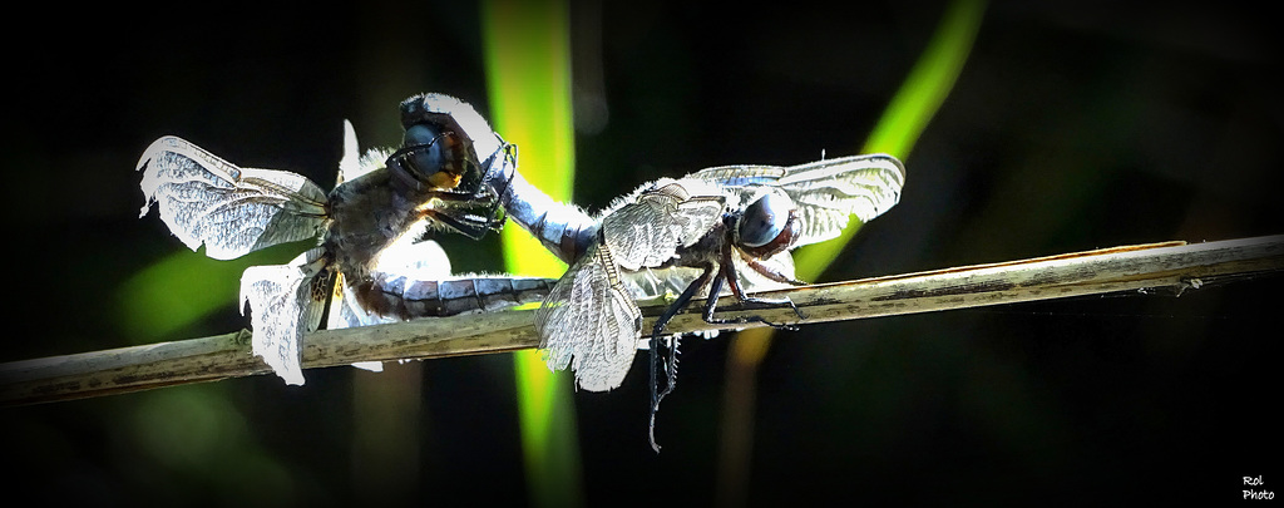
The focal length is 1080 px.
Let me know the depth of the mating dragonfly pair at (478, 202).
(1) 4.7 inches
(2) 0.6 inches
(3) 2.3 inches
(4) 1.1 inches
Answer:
(1)
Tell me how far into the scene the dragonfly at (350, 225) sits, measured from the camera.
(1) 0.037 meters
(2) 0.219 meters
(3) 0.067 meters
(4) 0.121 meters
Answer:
(4)
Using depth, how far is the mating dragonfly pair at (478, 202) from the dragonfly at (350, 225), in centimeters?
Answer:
1.5 centimeters
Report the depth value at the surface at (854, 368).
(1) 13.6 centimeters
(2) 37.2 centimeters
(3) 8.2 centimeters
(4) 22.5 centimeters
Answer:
(1)
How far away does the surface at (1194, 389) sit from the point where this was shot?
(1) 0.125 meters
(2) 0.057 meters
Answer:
(1)
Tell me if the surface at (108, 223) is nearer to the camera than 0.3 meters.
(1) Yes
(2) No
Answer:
(1)
